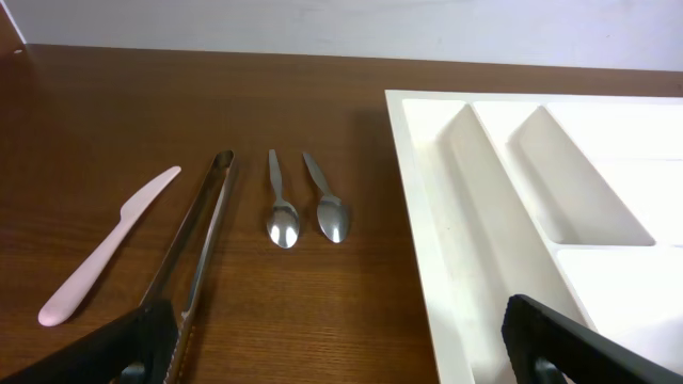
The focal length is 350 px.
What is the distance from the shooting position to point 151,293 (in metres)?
0.25

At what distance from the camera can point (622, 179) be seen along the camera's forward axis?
36.0 centimetres

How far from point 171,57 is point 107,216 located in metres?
0.35

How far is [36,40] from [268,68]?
1.304 feet

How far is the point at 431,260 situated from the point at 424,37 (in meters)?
0.45

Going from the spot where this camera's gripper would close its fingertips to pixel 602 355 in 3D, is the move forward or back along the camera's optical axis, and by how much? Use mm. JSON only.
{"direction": "back", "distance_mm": 33}

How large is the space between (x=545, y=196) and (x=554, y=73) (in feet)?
1.07

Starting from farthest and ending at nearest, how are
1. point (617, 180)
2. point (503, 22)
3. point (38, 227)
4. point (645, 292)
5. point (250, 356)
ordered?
point (503, 22) → point (617, 180) → point (38, 227) → point (645, 292) → point (250, 356)

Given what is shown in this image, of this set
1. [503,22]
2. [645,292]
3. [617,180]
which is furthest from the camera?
[503,22]

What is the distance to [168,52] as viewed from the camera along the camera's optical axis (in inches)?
22.38

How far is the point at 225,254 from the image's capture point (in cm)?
28.1

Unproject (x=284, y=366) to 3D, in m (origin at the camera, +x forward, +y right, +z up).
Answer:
(0.219, -0.037, -0.110)

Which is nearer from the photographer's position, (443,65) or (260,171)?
(260,171)

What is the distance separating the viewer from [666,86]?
53.7 cm

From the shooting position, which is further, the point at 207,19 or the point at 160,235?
the point at 207,19

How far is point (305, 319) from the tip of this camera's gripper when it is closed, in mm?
159

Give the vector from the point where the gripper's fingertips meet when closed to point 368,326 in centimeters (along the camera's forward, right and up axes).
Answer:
(14.5, 1.9, -5.9)

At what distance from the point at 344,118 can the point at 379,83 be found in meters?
0.11

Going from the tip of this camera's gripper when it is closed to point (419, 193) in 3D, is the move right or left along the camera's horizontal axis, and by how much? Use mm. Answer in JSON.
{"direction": "right", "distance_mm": 62}

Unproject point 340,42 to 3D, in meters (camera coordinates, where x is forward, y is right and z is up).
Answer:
(0.570, -0.003, 0.249)

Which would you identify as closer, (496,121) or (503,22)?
(496,121)

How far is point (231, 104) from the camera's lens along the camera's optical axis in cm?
45.6

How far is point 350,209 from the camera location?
322mm

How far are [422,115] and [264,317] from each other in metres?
0.27

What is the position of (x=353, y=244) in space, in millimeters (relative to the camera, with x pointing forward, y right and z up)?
(292, 9, -44)

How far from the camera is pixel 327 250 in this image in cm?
28.7

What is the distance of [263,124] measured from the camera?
0.42 metres
